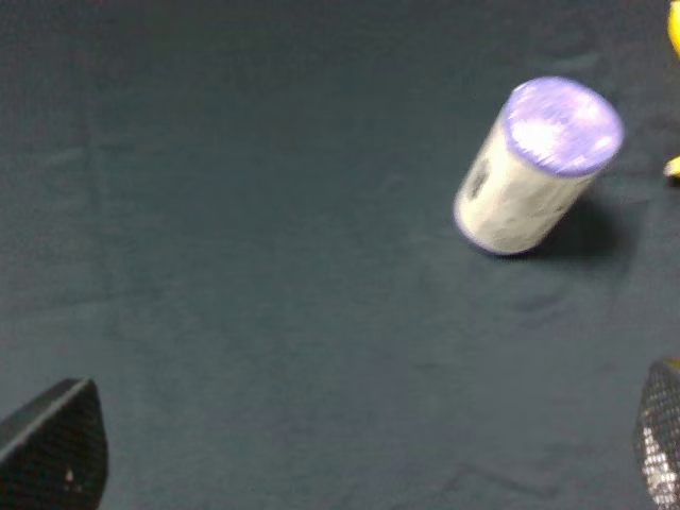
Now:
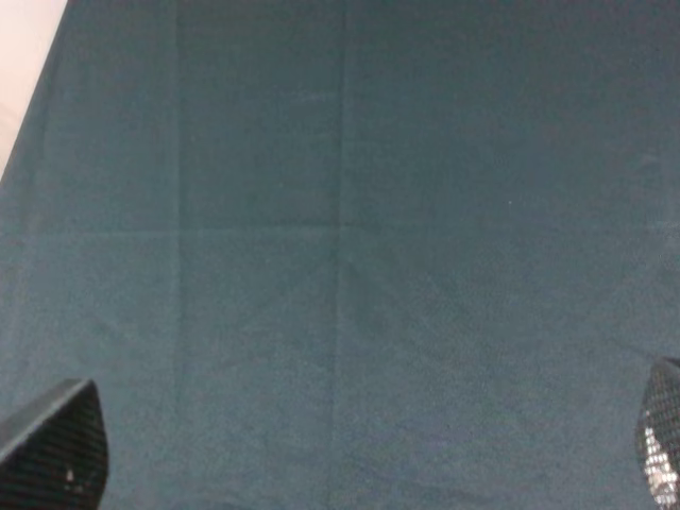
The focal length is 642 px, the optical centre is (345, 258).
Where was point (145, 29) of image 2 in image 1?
out of view
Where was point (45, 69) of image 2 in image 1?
out of view
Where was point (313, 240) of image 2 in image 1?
[88, 319]
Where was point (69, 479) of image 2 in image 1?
on the gripper
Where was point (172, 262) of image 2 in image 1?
out of view
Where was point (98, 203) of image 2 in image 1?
out of view
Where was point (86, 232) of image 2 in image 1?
out of view
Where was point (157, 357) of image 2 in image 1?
out of view
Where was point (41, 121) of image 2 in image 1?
out of view
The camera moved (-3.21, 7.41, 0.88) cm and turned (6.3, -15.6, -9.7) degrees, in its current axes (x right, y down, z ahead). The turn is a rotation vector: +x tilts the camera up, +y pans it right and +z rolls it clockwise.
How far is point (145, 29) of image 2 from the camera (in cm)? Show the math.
In image 1: out of view, so can't triangulate
Depth: about 48.0 cm
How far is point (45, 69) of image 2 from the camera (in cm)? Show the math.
In image 1: out of view, so can't triangulate
Depth: about 47.7 cm
